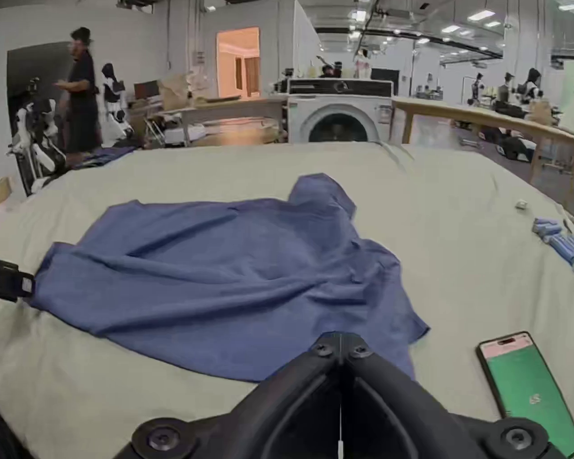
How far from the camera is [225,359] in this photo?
0.225 meters

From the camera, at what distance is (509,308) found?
225mm

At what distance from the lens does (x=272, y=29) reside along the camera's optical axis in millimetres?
4868

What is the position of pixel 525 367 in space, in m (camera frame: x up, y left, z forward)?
(-0.146, -0.228, 0.151)

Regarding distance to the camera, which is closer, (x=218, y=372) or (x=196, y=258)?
(x=218, y=372)

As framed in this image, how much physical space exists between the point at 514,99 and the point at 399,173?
471.1cm

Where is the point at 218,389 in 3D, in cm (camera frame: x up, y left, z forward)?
(-14.4, 6.8, 20.3)

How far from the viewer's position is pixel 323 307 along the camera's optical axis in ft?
0.833

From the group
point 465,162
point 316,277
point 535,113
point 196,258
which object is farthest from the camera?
point 535,113

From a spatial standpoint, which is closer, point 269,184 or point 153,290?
point 153,290

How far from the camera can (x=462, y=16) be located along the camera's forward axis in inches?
170.11

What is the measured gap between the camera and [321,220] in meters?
0.390

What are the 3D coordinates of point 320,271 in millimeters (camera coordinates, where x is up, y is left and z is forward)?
(-50, -40, 301)

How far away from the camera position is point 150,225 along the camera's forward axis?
17.95 inches

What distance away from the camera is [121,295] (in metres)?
0.310

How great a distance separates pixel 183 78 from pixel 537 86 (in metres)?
4.528

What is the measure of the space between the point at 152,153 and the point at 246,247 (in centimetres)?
99.1

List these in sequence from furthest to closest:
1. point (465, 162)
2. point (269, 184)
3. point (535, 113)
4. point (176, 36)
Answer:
point (176, 36) > point (535, 113) > point (465, 162) > point (269, 184)

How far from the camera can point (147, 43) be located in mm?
4251

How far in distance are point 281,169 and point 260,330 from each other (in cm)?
52.5

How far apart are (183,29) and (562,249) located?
22.909 feet

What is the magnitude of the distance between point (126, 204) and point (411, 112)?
137.9cm

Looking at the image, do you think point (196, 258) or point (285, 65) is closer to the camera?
point (196, 258)
